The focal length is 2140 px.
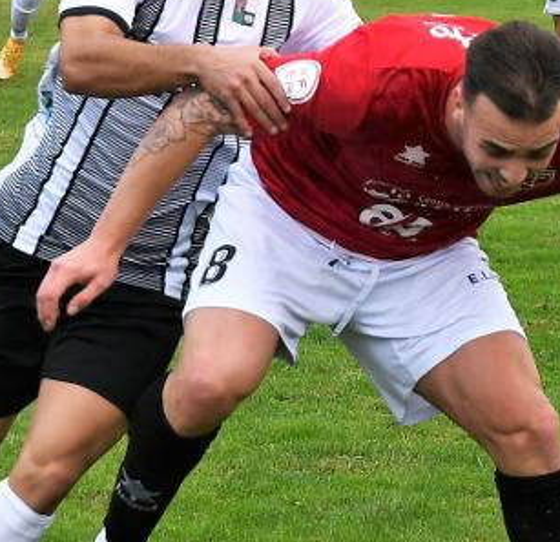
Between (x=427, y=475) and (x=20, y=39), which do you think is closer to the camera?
(x=427, y=475)

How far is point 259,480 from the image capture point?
658 centimetres

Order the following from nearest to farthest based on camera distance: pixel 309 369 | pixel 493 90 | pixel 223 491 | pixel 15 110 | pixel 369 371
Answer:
1. pixel 493 90
2. pixel 369 371
3. pixel 223 491
4. pixel 309 369
5. pixel 15 110

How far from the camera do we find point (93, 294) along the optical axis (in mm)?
4787

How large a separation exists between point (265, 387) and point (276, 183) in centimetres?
267

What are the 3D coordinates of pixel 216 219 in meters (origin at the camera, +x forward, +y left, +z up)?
(5.12, 0.15, 0.12)

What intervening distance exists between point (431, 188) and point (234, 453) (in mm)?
2295

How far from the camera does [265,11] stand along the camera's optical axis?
5200mm

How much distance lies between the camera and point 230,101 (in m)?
4.60

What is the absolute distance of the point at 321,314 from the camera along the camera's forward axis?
4.95m

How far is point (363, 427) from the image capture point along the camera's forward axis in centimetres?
717

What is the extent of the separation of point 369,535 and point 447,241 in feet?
4.39

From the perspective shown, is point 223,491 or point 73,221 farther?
point 223,491

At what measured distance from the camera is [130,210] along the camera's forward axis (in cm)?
481

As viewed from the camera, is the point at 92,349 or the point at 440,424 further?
the point at 440,424

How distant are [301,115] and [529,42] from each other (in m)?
0.63

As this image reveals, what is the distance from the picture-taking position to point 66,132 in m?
5.26

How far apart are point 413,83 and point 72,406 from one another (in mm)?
1077

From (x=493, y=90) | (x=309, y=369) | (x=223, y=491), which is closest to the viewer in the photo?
(x=493, y=90)

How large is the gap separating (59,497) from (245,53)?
1.10 m

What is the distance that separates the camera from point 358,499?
6.42m

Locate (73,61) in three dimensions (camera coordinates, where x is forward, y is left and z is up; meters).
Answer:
(4.79, 0.46, 0.47)

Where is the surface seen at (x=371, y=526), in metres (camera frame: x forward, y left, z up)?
(6.18, -0.26, -0.74)
